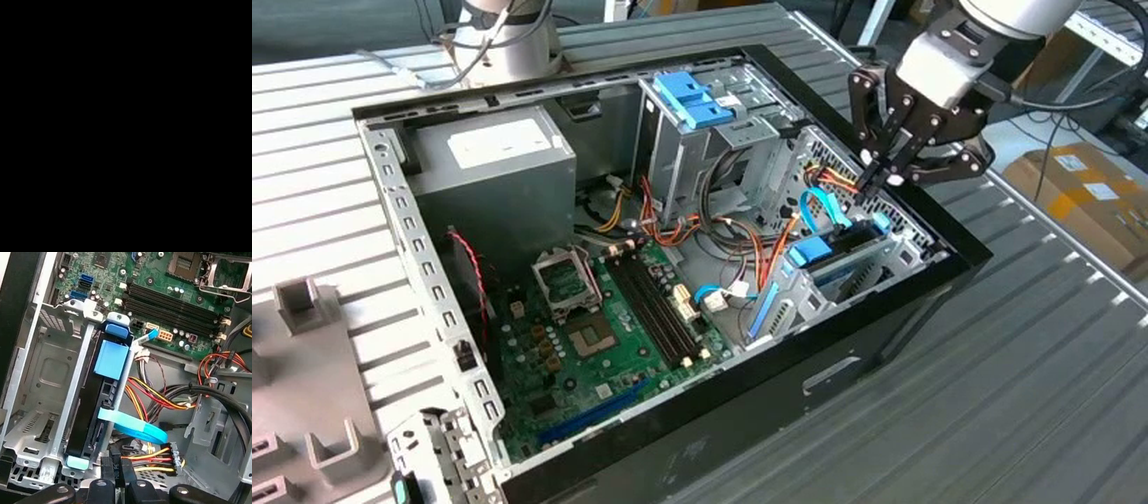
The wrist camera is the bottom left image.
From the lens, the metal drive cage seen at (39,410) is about 0.311m away.
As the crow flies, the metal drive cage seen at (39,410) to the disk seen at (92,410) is 0.160m.
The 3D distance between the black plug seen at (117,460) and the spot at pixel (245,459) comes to 0.117m.
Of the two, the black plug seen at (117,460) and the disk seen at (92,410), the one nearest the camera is the black plug.
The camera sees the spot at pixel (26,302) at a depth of 0.147m.
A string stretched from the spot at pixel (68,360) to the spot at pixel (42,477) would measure 0.180m.
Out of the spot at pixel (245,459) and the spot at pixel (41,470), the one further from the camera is the spot at pixel (245,459).
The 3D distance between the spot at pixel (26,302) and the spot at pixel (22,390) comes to 0.177m.
